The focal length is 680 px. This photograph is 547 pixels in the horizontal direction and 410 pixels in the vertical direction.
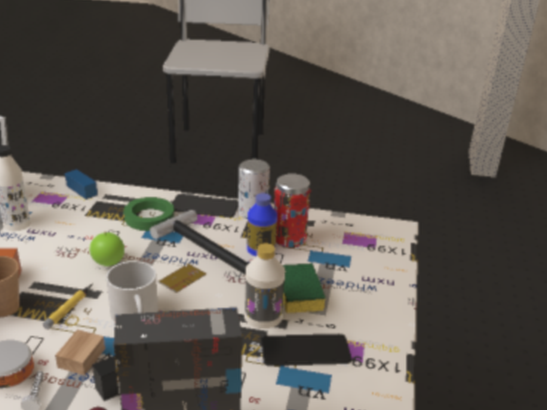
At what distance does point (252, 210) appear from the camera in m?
1.37

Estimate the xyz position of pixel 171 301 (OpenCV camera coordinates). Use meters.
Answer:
(-0.192, 0.180, 1.262)

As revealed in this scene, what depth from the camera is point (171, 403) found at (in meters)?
0.91

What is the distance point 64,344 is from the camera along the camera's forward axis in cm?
110.5

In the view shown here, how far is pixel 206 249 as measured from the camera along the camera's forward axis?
54.91 inches

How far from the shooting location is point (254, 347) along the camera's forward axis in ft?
3.81

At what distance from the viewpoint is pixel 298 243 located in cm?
142.9

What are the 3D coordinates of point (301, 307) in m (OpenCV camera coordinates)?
(0.051, 0.187, 1.242)

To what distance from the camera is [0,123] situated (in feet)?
4.78

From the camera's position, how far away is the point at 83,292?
1253 mm

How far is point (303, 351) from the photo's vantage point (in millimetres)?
1147
